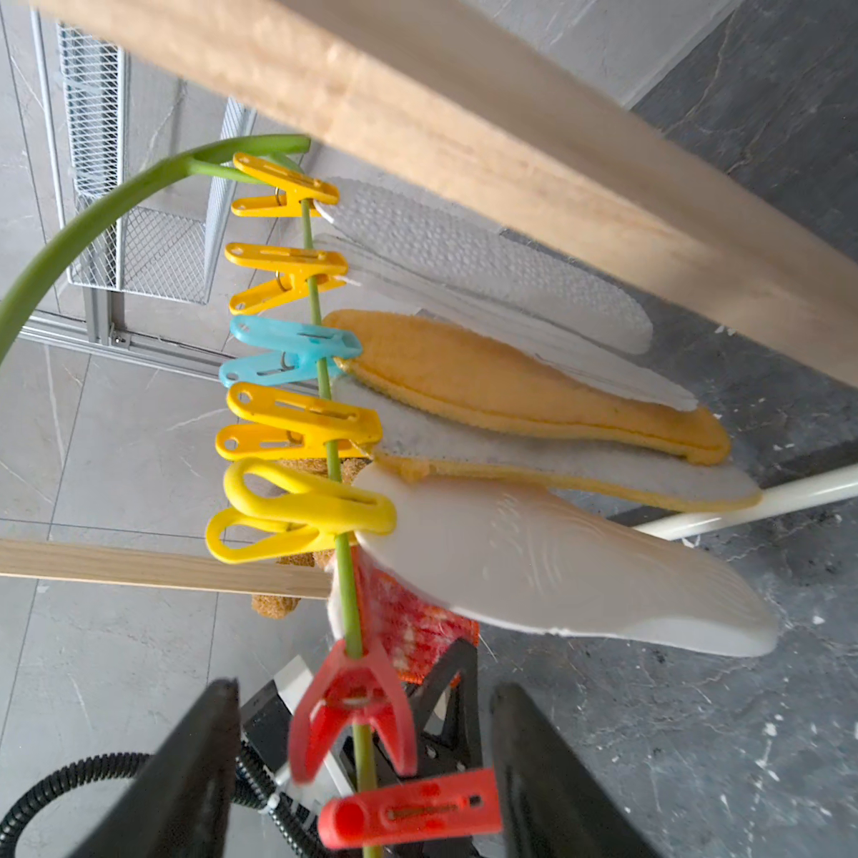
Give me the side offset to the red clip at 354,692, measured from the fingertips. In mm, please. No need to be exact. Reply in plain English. Just about 5mm to the left.
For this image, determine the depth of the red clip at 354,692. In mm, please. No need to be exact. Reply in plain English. Looks like 139mm.
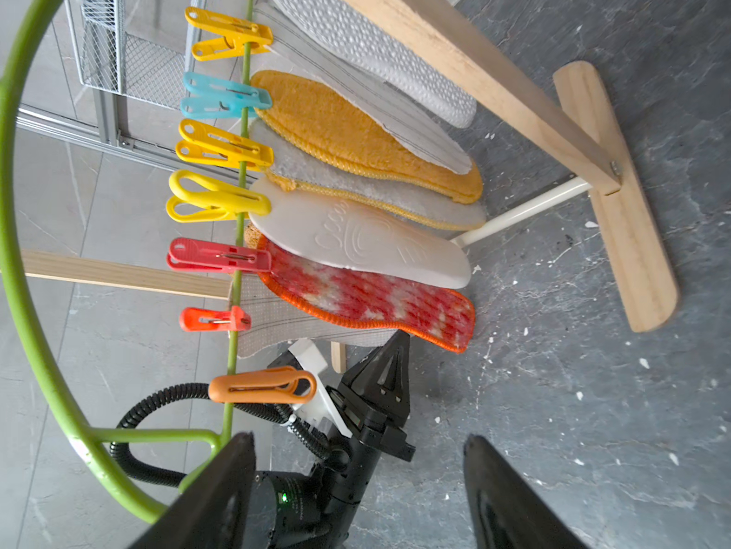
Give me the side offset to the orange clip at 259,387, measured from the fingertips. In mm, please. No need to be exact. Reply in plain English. Just about 55mm to the left.
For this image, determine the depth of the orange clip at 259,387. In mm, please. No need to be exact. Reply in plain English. Looks like 165mm.
